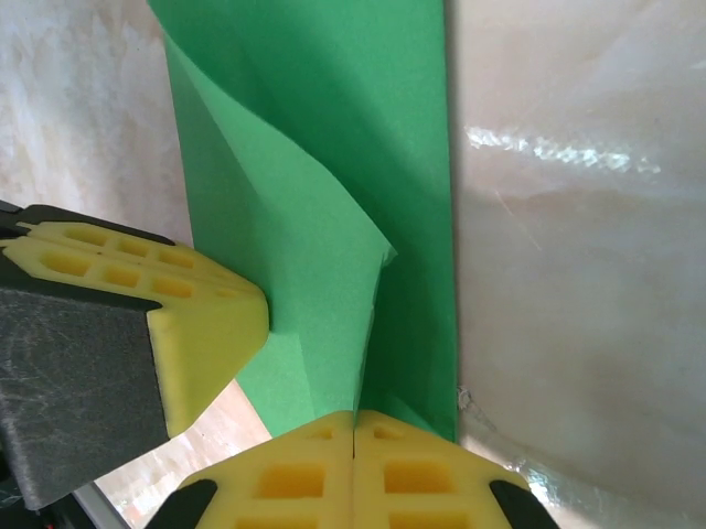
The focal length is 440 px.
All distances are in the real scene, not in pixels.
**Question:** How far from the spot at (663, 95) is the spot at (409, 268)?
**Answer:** Around 5.1 cm.

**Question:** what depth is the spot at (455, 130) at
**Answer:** Around 8.1 cm.

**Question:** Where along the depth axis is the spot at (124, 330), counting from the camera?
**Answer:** Around 8.7 cm.

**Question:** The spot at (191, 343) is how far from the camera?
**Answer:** Around 9.7 cm.

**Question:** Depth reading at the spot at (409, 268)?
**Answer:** Around 9.3 cm.

